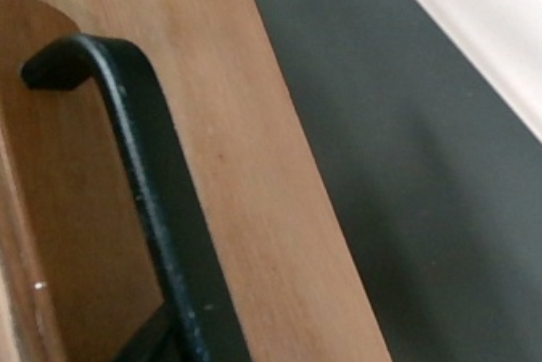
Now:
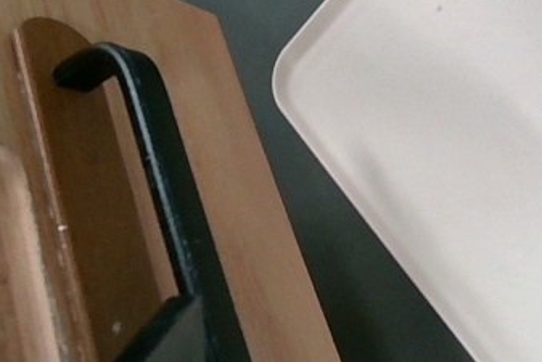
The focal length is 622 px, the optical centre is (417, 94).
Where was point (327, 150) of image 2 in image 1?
[473, 44]
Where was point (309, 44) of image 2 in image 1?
out of view
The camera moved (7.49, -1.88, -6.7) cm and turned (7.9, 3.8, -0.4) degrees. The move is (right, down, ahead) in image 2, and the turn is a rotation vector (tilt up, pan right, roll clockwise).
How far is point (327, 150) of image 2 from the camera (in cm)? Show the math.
In image 1: (473, 44)
Lens distortion: small
With the camera's turn undone = (473, 44) rotated by (-7.9, -3.8, 0.4) degrees = (432, 130)
Shift in x = 432 - 327 = 105 px
Pixels from centre = 432 - 417 = 15 px
Depth = (focal length * move right - pixels from centre * move ahead) / shift = (622 * 7.49 - 15 * (-6.7)) / 105 = (4658.78 - (-100.5)) / 105 = 4759.28 / 105 = 45.3 cm
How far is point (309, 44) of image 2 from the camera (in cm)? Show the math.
In image 1: out of view, so can't triangulate
Depth by eye ≈ 47.3 cm
